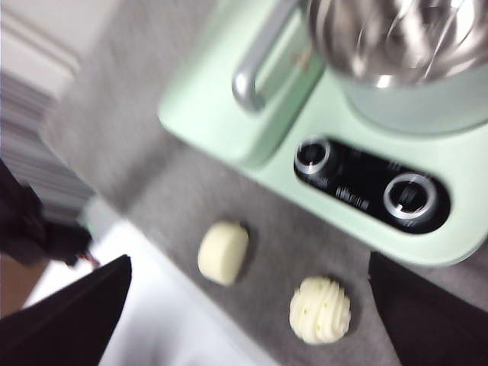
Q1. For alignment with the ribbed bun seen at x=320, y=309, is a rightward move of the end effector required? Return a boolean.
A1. true

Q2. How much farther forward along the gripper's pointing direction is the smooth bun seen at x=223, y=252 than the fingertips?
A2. approx. 20.4 centimetres

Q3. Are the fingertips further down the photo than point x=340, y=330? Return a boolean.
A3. false

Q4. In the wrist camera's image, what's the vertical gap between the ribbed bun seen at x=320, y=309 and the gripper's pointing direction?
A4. 13.8 centimetres down

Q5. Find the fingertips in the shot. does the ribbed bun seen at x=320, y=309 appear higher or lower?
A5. lower

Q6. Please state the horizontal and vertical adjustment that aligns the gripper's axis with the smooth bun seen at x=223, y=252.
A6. 2.9 centimetres left and 12.7 centimetres down

